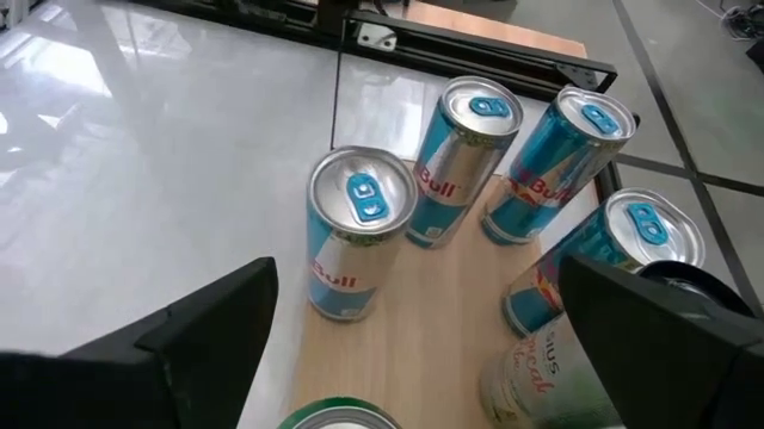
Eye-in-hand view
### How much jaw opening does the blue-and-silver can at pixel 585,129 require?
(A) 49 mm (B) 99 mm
(A) 49 mm

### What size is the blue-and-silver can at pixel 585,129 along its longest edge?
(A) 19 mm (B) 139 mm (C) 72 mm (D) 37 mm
(B) 139 mm

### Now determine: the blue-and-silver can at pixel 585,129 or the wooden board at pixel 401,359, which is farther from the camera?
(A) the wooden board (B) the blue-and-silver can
(A) the wooden board

